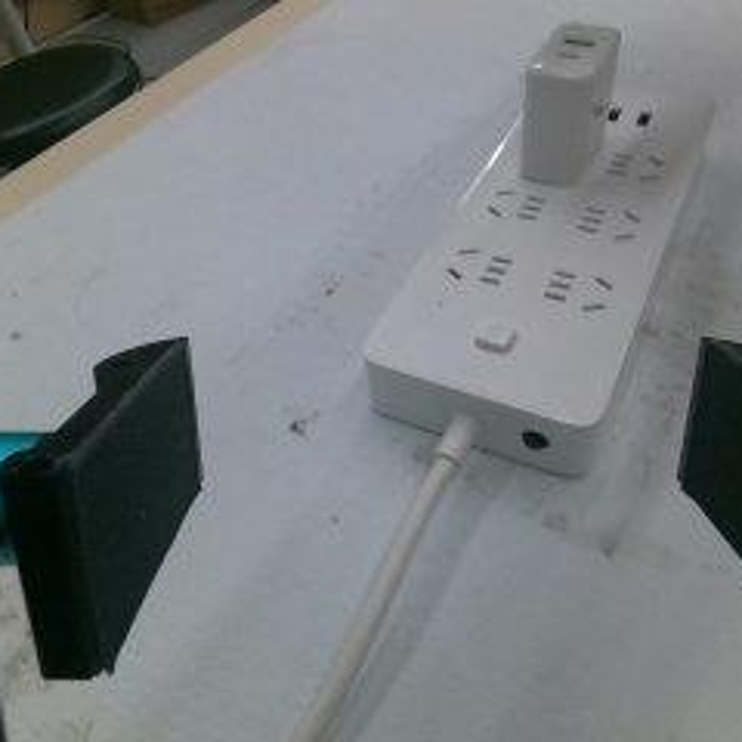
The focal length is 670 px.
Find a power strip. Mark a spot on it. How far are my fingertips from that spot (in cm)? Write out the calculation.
Where the fingertips would meet: pixel (437, 415), depth ≈ 11.4 cm
Power strip: pixel (502, 338), depth ≈ 23.4 cm
Forward = object depth − fingertip depth = 23.4 − 11.4 = 12.0 cm
Right of the fingertips ≈ 3.3 cm
Down from the fingertips ≈ -1.9 cm
Distance = √(forward² + right² + down²) = √(12.0² + 3.3² + (-1.9)²) = 12.6 cm
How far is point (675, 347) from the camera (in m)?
0.263
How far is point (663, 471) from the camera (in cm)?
22.7
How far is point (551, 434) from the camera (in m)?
0.216
